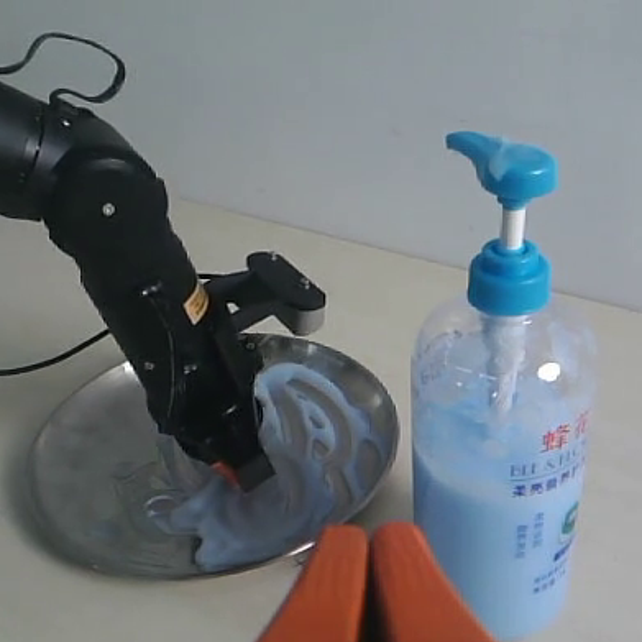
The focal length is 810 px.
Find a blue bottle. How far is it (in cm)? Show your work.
Pixel: (501, 462)
Edge pixels: (412, 378), (592, 397)
Size in the image = sqrt((592 - 412)^2 + (397 - 378)^2) = 181 px
Physical size: about 8.5 cm
Depth = focal length * physical size / size in the image = 810 * 8.5 / 181 = 38.0 cm
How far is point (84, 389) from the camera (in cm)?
64.1
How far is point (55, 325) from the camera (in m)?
0.750
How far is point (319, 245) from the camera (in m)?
0.862
